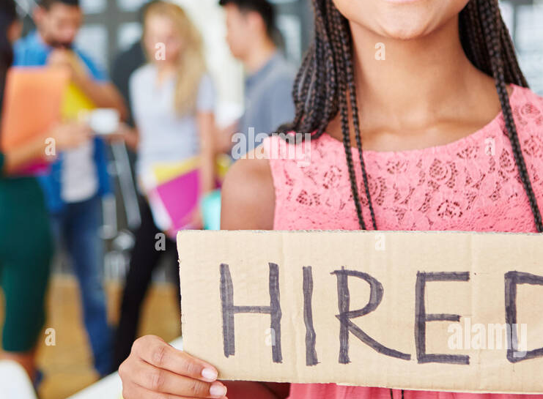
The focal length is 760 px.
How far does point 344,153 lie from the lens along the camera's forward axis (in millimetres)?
865

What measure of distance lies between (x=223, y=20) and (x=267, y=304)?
10.4ft

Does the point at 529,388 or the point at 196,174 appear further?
the point at 196,174

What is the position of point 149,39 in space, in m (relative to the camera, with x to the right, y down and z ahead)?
(-0.55, -0.71, 3.39)

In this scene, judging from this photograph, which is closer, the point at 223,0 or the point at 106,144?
the point at 223,0

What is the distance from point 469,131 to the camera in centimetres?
86

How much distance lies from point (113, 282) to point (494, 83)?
3.36 meters

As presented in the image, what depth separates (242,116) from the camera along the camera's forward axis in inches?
130

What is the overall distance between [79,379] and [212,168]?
1.10 metres

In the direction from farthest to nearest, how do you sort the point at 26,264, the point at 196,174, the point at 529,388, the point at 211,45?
the point at 211,45, the point at 196,174, the point at 26,264, the point at 529,388

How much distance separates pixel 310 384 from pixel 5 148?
2.16 m

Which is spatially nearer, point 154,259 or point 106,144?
point 154,259

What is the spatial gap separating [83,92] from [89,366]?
49.1 inches

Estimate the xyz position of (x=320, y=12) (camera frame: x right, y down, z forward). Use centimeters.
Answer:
(6, -23, 93)

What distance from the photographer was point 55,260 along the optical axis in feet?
13.0

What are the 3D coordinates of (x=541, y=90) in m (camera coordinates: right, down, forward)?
(1.18, -0.48, 3.33)

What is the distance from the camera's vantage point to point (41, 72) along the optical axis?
3016 mm

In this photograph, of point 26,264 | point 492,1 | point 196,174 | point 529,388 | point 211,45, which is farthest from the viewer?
point 211,45

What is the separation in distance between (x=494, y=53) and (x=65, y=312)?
11.1ft

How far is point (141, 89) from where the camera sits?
128 inches

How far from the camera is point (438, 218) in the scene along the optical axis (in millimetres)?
834

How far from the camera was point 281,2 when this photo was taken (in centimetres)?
362

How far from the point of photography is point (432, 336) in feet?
2.28
